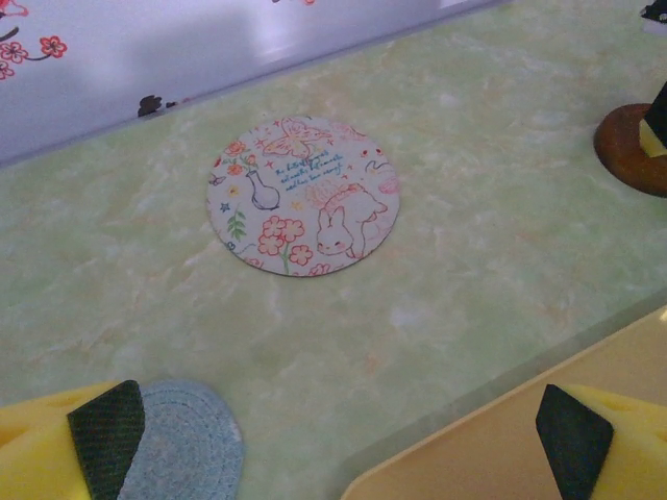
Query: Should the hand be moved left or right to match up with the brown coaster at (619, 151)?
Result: Right.
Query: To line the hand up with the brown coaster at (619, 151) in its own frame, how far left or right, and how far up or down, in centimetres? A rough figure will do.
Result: 25 cm to the right; 3 cm down.
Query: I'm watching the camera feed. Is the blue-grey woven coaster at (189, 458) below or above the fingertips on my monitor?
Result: Below.
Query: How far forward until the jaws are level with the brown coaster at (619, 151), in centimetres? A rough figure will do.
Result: 30 cm.
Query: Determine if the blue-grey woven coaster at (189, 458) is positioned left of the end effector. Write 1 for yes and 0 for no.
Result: 1
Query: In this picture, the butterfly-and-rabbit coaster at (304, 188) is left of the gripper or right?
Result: Left.
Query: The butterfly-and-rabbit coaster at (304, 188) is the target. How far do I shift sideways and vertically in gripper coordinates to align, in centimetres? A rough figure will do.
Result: 3 cm to the left; 6 cm down.
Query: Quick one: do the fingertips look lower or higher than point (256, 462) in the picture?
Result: Higher.
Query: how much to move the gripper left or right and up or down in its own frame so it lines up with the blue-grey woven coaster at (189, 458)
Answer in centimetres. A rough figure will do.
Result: 10 cm to the left; 18 cm down.
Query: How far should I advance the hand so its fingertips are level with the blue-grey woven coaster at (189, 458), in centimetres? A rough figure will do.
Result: 9 cm.
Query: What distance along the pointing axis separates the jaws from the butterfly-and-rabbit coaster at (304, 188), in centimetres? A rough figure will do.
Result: 29 cm.
